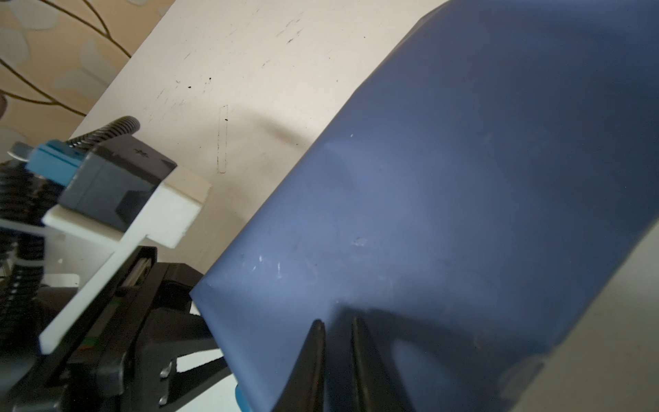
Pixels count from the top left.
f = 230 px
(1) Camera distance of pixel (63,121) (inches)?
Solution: ~16.8 inches
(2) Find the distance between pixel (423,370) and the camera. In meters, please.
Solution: ~0.079 meters
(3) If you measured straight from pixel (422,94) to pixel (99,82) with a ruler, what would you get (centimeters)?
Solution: ~61.7 centimeters
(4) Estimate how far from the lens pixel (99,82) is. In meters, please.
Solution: ~0.440 meters
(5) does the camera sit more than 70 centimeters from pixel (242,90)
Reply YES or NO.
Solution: NO
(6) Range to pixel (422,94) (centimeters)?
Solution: ~11.4 centimeters
